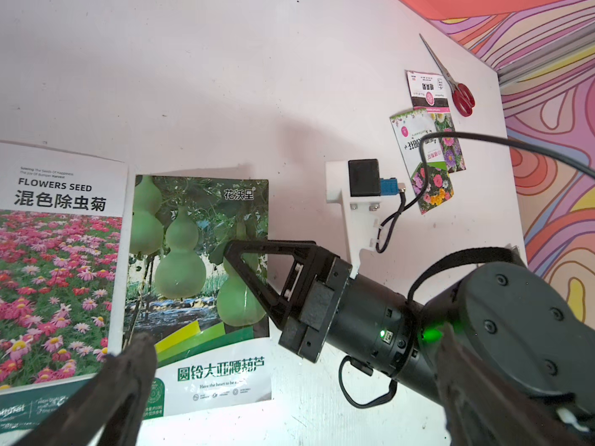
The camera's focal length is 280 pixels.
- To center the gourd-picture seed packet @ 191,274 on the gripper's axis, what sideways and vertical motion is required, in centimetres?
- Left: 8.5 centimetres; down: 8.1 centimetres.
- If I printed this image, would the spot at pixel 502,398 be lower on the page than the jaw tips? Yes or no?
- Yes.
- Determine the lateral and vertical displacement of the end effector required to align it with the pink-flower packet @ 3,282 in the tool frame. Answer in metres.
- Left: 0.186 metres; down: 0.044 metres.
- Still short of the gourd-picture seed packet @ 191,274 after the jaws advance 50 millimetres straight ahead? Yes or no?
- Yes.
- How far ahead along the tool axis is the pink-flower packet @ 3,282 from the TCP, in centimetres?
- Approximately 7.6 centimetres.
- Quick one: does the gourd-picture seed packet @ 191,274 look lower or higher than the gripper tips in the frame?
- Higher.
